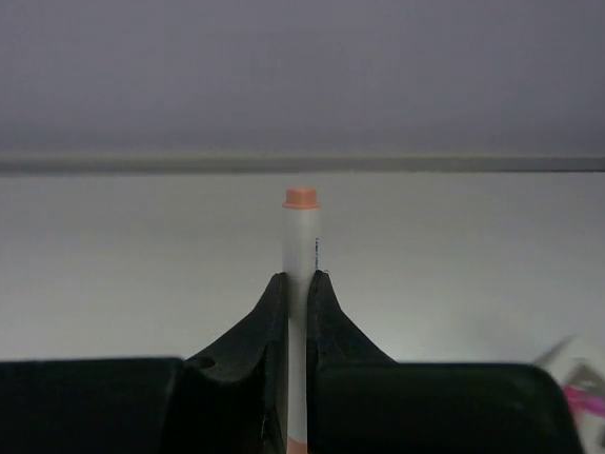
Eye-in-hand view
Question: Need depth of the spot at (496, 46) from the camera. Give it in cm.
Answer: 41.6 cm

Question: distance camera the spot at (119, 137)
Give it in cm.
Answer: 55.0 cm

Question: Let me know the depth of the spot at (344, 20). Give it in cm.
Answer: 40.5 cm

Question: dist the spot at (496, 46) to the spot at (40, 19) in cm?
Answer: 45.5 cm

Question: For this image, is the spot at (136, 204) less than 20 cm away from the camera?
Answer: no

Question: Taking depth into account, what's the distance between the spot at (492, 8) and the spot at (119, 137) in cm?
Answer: 45.9 cm

